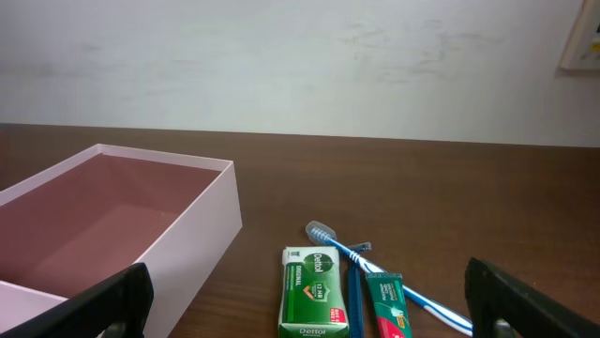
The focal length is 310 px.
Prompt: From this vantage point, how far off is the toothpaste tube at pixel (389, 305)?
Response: Roughly 256 mm from the viewpoint.

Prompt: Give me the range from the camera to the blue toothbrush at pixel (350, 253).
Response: 313 mm from the camera.

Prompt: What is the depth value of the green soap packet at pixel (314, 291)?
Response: Maybe 256 mm.

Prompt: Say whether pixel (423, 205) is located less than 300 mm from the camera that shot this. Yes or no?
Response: no

